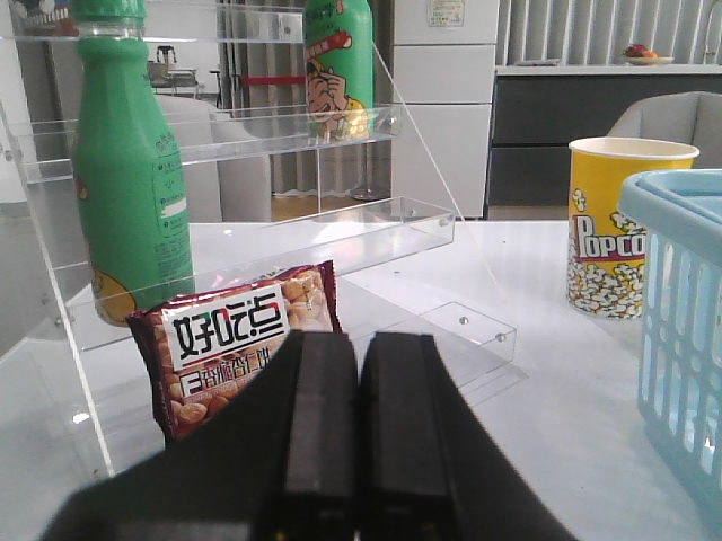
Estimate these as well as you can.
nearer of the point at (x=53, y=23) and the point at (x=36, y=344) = the point at (x=53, y=23)
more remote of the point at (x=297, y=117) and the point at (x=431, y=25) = the point at (x=431, y=25)
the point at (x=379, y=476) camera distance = 7 centimeters
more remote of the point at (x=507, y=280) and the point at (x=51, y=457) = the point at (x=507, y=280)
